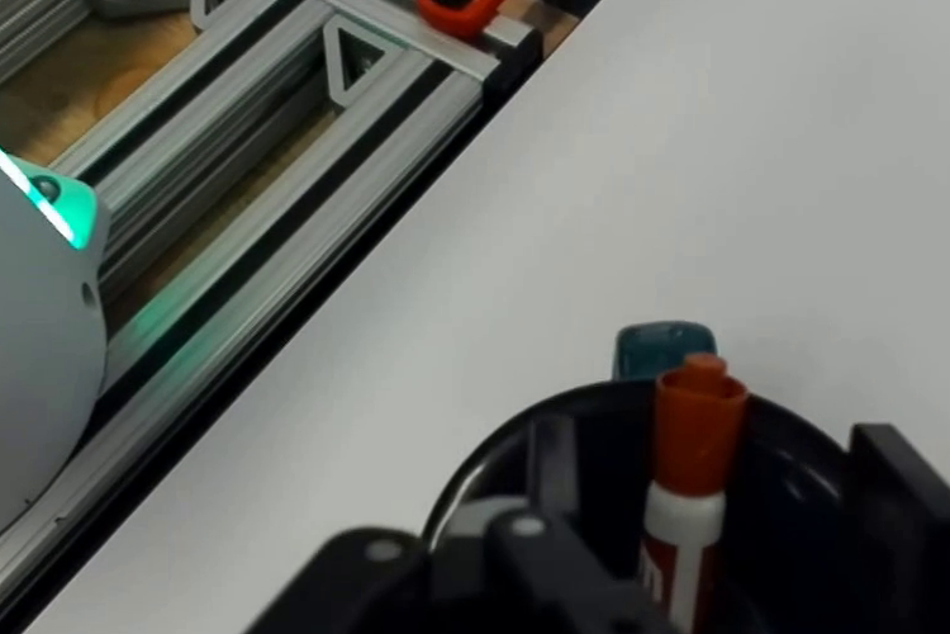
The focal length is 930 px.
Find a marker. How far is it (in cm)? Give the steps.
Location: (699, 410)
Endpoints: (650, 486), (724, 500)
Size in the image = sqrt((724 - 650)**2 + (500 - 486)**2) = 75 px
Physical size ~ 1.5 cm
Distance from the camera = focal length * physical size / size in the image = 930 * 1.5 / 75 = 18.6 cm
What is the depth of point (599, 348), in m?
0.318
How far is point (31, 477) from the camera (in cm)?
28.4
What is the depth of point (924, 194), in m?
0.345
